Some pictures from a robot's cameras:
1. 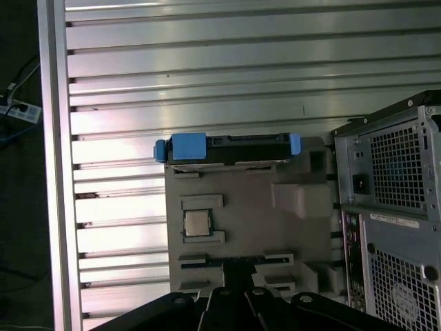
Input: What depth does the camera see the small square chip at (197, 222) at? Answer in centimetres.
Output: 35.4
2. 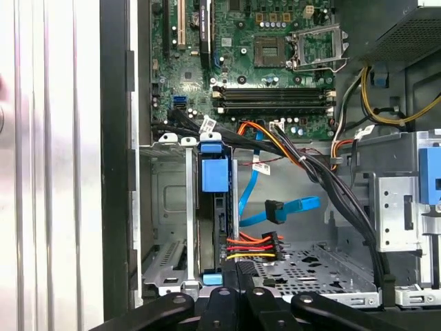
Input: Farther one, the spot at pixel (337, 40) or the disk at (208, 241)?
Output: spot at pixel (337, 40)
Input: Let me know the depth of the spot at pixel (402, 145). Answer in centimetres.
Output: 23.9
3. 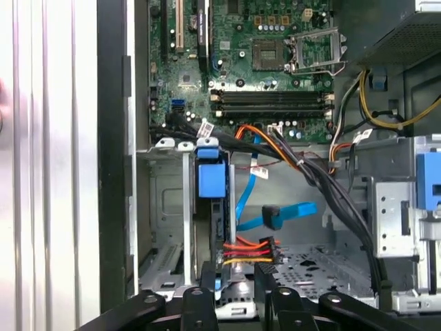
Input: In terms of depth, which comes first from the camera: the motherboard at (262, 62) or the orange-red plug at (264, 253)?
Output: orange-red plug
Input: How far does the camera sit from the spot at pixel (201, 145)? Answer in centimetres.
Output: 22.0
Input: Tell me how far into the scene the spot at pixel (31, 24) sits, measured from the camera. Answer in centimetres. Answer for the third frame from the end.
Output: 120.8
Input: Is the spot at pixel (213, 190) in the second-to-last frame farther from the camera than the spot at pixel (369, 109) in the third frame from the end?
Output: no
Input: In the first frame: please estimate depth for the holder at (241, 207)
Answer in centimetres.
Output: 36.4
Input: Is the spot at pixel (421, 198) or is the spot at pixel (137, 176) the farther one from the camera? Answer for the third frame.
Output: spot at pixel (137, 176)
